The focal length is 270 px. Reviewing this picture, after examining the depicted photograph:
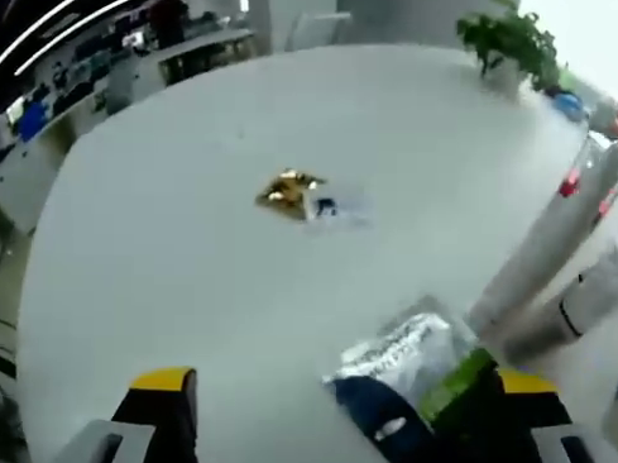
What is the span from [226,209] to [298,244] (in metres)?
0.101

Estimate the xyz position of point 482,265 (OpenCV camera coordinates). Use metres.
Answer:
(0.168, 0.030, 0.221)

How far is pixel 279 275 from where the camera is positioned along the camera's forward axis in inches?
9.25

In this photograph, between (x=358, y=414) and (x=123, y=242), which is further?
(x=123, y=242)

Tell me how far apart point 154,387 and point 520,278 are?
194 mm

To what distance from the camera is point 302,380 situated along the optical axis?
0.571ft

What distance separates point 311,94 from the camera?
0.504 meters

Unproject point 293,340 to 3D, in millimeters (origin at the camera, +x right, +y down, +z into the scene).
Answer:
(-13, 83, 195)

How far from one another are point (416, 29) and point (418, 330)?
3.047 metres

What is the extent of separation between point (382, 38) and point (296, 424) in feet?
11.225

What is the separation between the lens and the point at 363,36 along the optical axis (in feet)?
8.664

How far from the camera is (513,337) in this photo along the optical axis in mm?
149

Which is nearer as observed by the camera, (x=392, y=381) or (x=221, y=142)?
(x=392, y=381)

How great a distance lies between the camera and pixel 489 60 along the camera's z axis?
0.572m

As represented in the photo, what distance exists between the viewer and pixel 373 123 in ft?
1.333

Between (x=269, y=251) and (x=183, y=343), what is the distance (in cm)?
11.7

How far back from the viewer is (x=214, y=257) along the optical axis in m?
0.254

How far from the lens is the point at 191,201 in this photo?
1.025 ft

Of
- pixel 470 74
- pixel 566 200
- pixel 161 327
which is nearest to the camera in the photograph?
pixel 566 200

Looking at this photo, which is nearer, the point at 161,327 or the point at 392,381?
the point at 392,381

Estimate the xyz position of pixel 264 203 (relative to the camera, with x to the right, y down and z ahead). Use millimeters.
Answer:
(-49, -32, 296)

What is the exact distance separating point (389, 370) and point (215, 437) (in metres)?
0.142

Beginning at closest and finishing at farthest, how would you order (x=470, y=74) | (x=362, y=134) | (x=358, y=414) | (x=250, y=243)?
(x=358, y=414) → (x=250, y=243) → (x=362, y=134) → (x=470, y=74)
